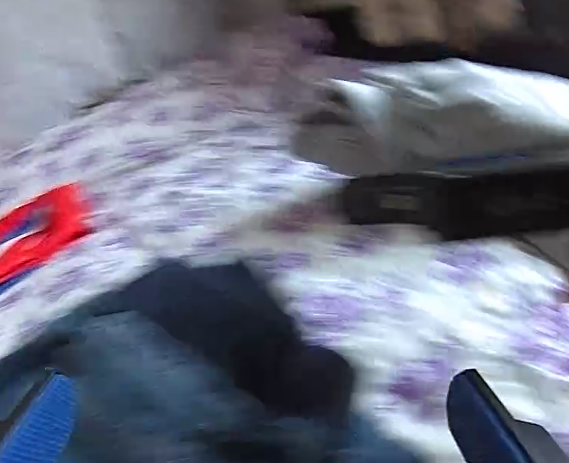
- dist the point at (231, 228) to the point at (123, 23) (inches): 24
- the point at (445, 105) observed depth (inches): 14
- the point at (315, 76) depth estimate (inches): 35
